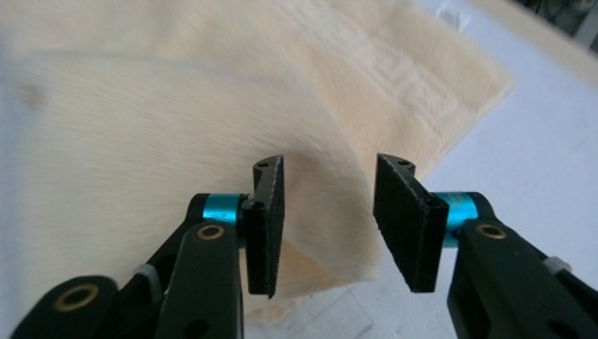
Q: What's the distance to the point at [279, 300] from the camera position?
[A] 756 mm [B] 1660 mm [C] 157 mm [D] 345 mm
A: C
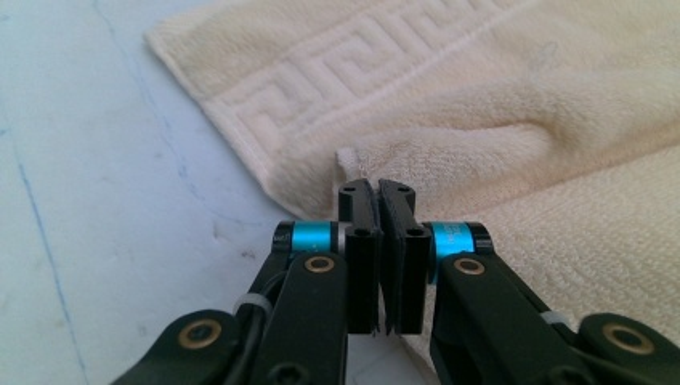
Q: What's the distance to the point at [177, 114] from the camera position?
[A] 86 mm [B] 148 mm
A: B
